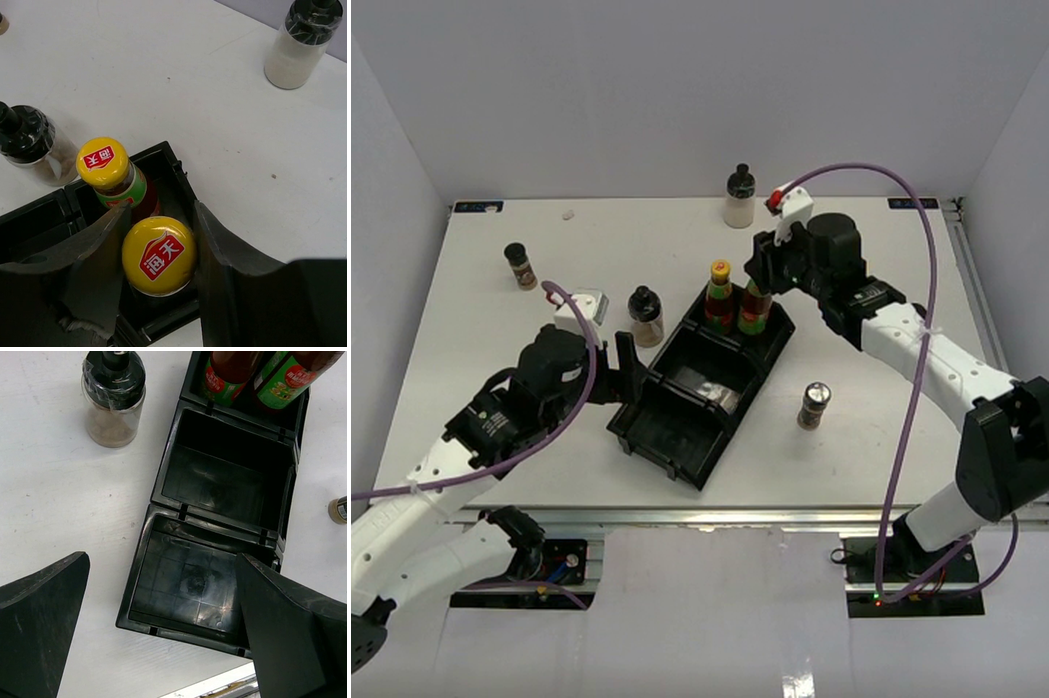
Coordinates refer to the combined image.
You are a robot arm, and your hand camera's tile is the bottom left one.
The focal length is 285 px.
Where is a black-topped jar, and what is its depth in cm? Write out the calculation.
Pixel: (113, 405)
Opposite edges: (86, 399), (144, 399)
Apparent size = 144 - 86 = 58 px
Actual size: about 5.7 cm
Depth = focal length * actual size / apparent size = 285 * 5.7 / 58 = 28.0 cm
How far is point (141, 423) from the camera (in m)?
0.37
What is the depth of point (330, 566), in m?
0.40
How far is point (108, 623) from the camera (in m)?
0.33
